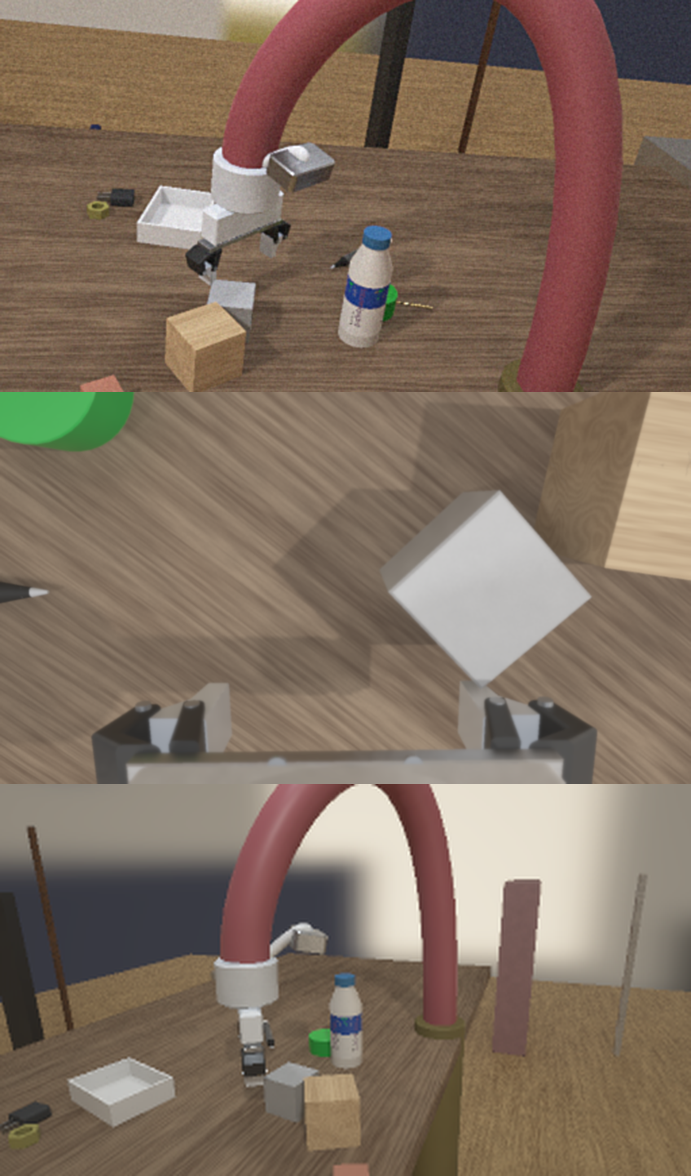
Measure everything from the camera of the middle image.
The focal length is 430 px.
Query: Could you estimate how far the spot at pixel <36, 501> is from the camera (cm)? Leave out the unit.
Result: 18.6
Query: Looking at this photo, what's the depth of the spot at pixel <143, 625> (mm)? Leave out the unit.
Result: 197
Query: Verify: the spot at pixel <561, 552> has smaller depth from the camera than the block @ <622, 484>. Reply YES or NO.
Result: NO
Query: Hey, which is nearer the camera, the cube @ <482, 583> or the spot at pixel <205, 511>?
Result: cube @ <482, 583>
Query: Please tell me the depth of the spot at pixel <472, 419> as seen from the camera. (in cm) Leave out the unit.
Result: 17.8
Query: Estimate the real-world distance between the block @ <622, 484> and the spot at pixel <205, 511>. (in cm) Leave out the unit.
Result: 15.3
